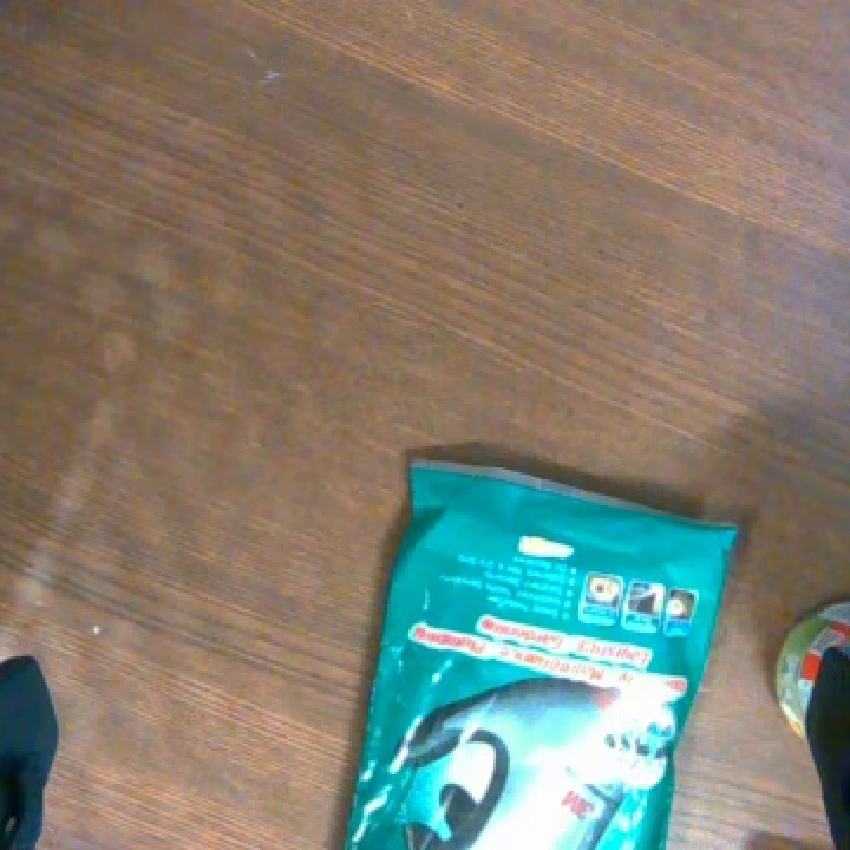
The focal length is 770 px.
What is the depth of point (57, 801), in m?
0.32
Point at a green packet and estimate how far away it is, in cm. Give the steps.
Pixel: (558, 582)
Endpoints: (380, 650), (688, 708)
Size in the image = √((688 − 380)² + (708 − 650)²) = 313 px
Physical size ≈ 12.8 cm
Depth = focal length × physical size / size in the image = 770 × 12.8 / 313 = 31.5 cm
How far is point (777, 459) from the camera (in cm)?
34.5
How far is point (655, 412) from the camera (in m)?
0.34
